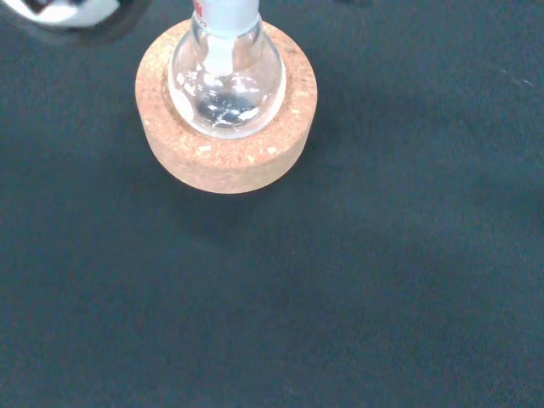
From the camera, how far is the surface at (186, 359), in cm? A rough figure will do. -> Maybe 21 centimeters.
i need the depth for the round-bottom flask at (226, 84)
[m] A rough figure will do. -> About 0.20 meters.
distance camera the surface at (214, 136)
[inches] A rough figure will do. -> Somewhere near 8 inches.
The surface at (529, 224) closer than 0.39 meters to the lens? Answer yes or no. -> yes
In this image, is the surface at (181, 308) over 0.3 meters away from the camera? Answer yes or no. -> no
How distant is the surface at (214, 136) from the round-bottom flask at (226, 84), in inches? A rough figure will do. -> Best guess: 1 inch.
